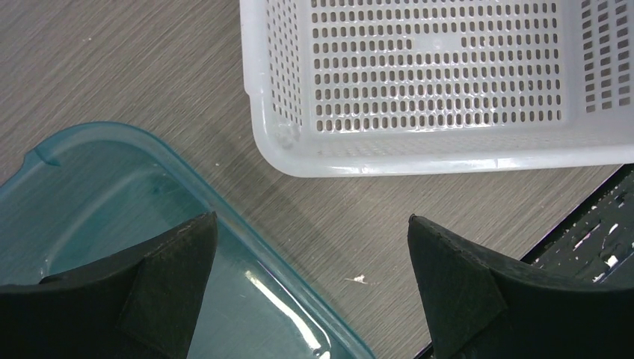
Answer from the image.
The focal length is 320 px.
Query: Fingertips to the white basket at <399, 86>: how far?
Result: 9.2 inches
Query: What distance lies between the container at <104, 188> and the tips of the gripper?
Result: 11.1 inches
